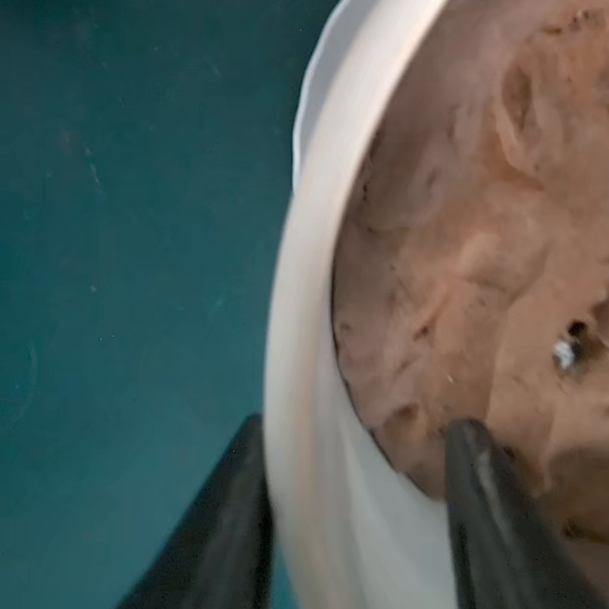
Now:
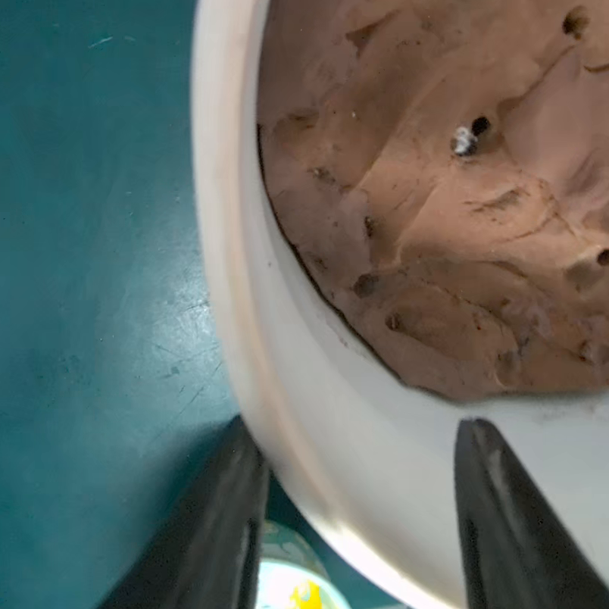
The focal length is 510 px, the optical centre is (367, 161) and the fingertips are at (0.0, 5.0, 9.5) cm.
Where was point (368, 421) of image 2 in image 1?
out of view
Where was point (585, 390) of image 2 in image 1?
out of view
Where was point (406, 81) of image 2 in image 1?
[485, 341]
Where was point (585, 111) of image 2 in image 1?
out of view
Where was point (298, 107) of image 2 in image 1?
[396, 405]
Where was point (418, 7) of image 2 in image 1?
[469, 276]
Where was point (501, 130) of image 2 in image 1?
[599, 336]
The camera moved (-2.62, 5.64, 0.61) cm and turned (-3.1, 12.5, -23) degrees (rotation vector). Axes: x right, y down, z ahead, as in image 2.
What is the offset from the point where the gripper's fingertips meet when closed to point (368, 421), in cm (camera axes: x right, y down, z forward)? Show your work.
In image 1: out of view, so can't triangulate
Depth by eye: about 12.3 cm
Right of the camera: about 0.0 cm
Down from the camera: about 5.9 cm
From the fingertips = (right, down, depth) - fingertips = (0.0, 5.9, 12.3) - (0.0, 5.0, 9.5) = (0.0, 0.9, 2.8) cm
Between the fingers? no
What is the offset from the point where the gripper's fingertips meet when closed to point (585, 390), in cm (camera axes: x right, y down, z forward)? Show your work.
In image 1: out of view, so can't triangulate
Depth by eye: about 15.4 cm
Right of the camera: about 6.6 cm
Down from the camera: about 6.5 cm
From the fingertips = (right, down, depth) - fingertips = (6.6, 6.5, 15.4) - (0.0, 5.0, 9.5) = (6.6, 1.5, 5.9) cm
Between the fingers? no
